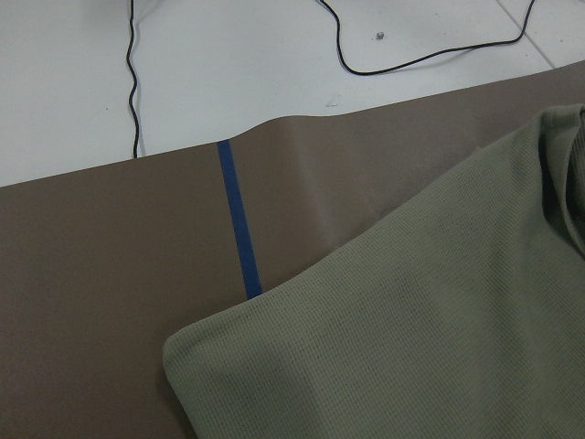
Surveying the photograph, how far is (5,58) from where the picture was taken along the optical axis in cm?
55.7

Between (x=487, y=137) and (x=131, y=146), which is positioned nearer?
(x=487, y=137)

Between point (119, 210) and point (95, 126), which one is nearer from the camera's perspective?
point (119, 210)

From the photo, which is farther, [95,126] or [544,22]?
[544,22]

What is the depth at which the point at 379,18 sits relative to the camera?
0.576 meters

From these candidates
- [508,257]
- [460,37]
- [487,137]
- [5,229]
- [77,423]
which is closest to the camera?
[77,423]

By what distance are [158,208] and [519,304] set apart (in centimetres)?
25.0

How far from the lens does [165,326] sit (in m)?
0.265

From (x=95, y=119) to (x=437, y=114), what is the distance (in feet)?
1.263

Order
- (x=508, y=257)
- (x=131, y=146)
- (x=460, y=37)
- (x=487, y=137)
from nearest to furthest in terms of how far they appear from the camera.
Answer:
(x=508, y=257)
(x=487, y=137)
(x=131, y=146)
(x=460, y=37)

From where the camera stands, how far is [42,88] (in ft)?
1.738

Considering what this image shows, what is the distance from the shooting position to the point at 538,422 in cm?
22.8

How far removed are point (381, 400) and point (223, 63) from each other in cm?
45.2

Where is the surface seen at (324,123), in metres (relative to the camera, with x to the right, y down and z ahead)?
(0.025, -0.079, 0.342)

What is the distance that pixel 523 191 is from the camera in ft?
0.994

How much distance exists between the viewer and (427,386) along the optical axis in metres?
0.240

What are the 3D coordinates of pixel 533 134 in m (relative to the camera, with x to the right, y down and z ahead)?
(0.173, -0.063, 0.305)

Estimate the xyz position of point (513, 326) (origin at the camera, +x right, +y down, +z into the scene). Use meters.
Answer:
(0.132, 0.063, 0.255)

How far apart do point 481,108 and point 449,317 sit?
0.184m

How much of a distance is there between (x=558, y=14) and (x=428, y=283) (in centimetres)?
51.8

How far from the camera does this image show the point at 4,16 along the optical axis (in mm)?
600

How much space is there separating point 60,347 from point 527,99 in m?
0.392

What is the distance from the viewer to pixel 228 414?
0.238 meters
